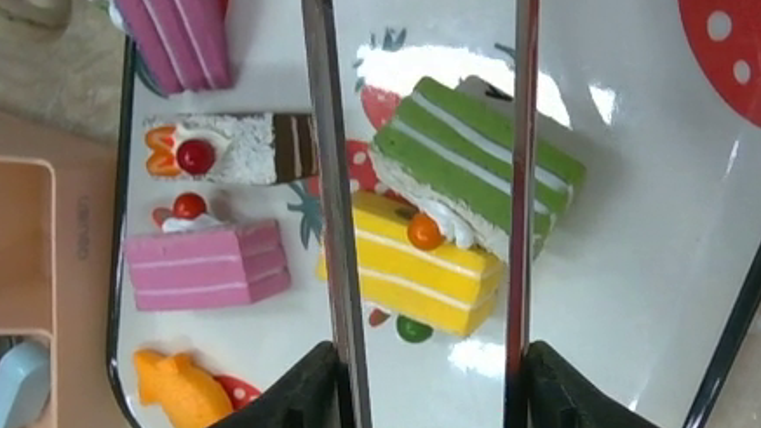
Suppose the tray at (653, 272) gets flicked horizontally so it crosses the whole picture before leaving. Does it go left or right?
(a) right
(b) left
Answer: b
Which side of the frame should the arm head for if it wants to avoid the tray at (653, 272): right or left?
(a) left
(b) right
Answer: a
Sorting by position in the frame with the lowest in the image listed first, which of the green cake at (444, 150) or the yellow cake at (444, 289) comes first?
(a) the green cake
(b) the yellow cake
Answer: b
